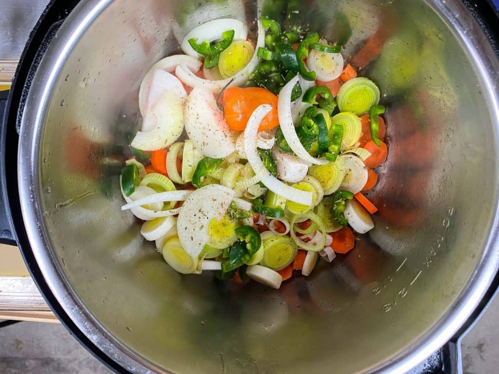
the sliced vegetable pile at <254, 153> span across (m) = 0.195
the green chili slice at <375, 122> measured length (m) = 0.028
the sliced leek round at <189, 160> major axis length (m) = 0.029
